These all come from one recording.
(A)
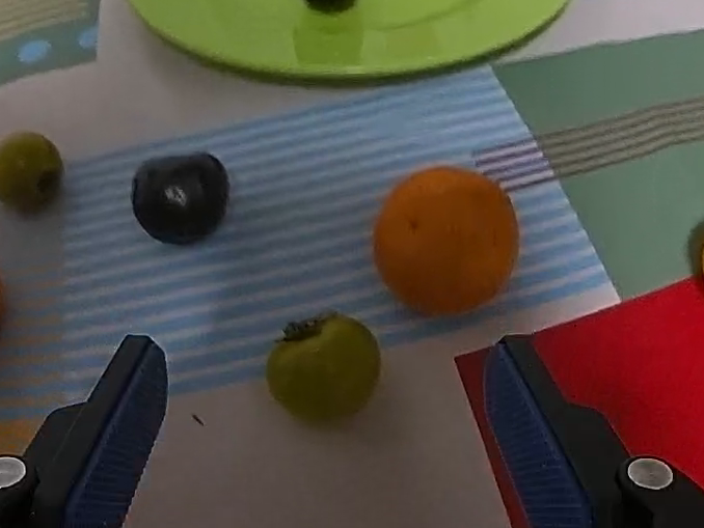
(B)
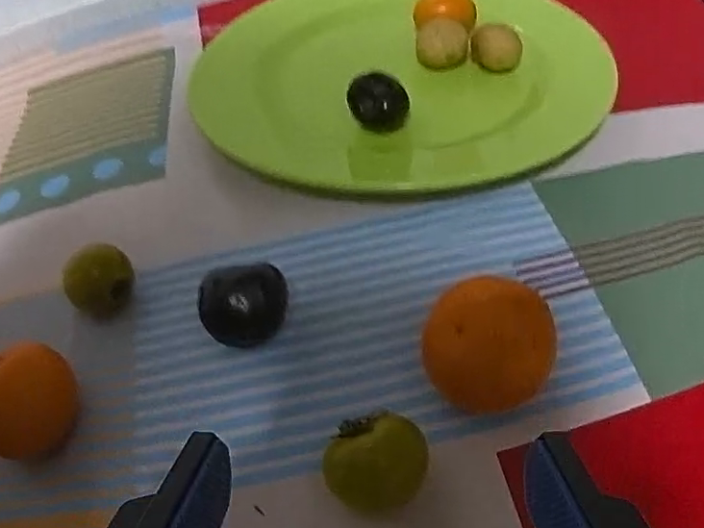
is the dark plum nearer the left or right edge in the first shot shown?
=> Left
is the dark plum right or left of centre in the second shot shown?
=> Left
